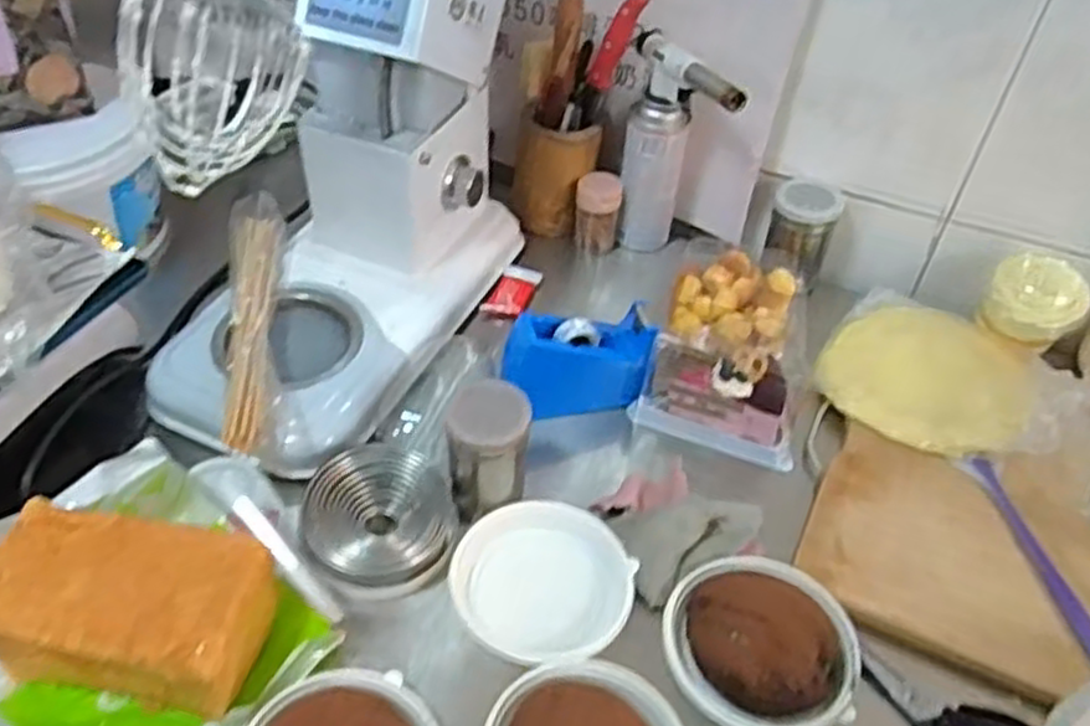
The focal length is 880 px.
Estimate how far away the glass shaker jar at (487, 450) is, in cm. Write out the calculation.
Opposite edges: (473, 378), (473, 523)
Physical span ~ 11.7 cm
Span in pixels = 523 - 378 = 145 px
Distance from the camera = focal length * physical span / span in pixels = 880 * 11.7 / 145 = 71.0 cm
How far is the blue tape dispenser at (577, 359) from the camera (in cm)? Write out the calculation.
Opposite edges: (500, 363), (651, 362)
Physical span ~ 14.2 cm
Span in pixels = sqrt((651 - 500)**2 + (363 - 362)**2) = 151 px
Distance from the camera = focal length * physical span / span in pixels = 880 * 14.2 / 151 = 82.8 cm
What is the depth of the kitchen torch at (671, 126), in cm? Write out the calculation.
Opposite edges: (658, 30), (634, 252)
Physical span ~ 23.6 cm
Span in pixels = sqrt((658 - 634)**2 + (252 - 30)**2) = 223 px
Distance from the camera = focal length * physical span / span in pixels = 880 * 23.6 / 223 = 93.1 cm
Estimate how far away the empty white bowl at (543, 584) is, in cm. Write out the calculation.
Opposite edges: (447, 584), (634, 584)
Physical span ~ 14.7 cm
Span in pixels = 634 - 447 = 187 px
Distance from the camera = focal length * physical span / span in pixels = 880 * 14.7 / 187 = 69.2 cm
